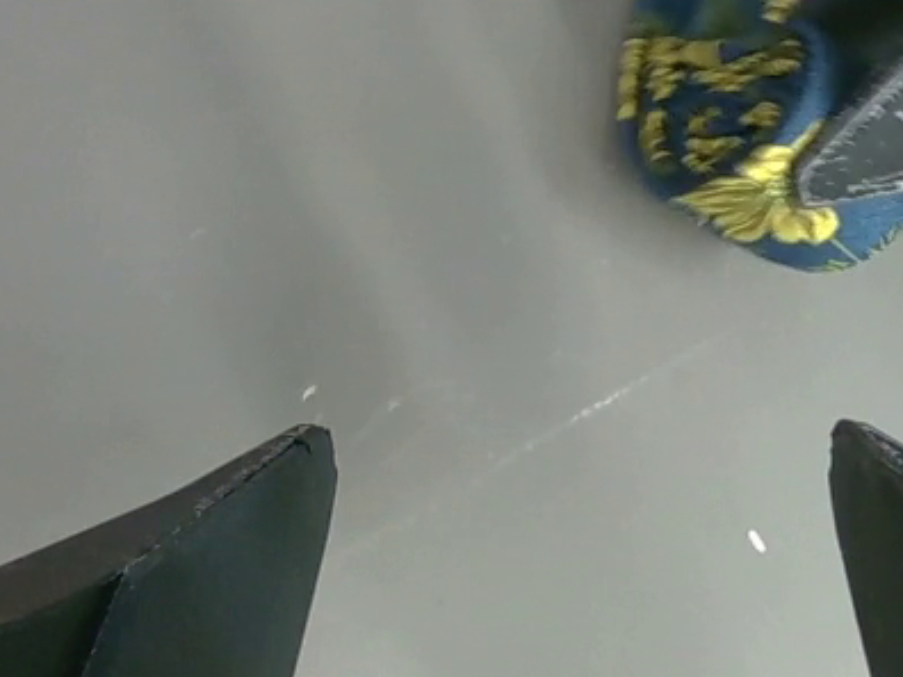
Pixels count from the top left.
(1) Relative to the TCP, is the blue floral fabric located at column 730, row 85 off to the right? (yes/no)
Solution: Yes.
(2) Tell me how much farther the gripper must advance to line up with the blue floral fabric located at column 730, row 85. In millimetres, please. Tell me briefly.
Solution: Close to 104 mm.
